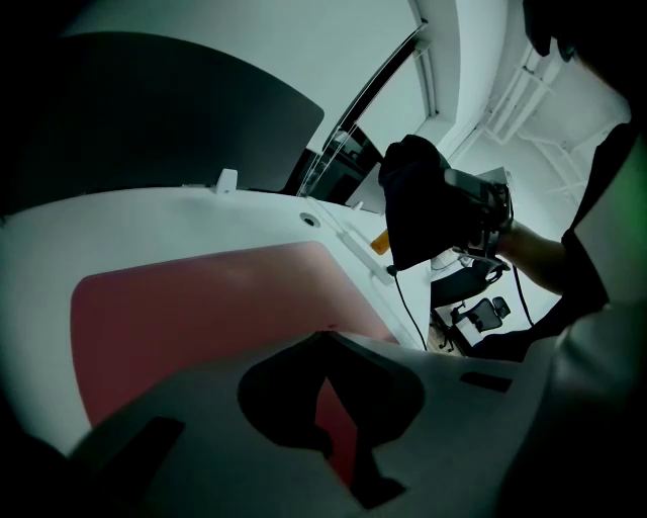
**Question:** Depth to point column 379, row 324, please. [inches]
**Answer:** Around 11.5in.

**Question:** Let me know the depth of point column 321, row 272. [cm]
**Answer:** Somewhere near 30.2cm.

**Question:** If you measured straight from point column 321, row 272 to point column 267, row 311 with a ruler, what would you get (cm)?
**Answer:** Best guess: 13.8cm.

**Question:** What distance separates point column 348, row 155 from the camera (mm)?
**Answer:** Its depth is about 935mm.

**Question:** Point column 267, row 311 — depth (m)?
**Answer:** Close to 0.191m.

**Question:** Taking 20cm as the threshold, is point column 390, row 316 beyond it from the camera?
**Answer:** yes

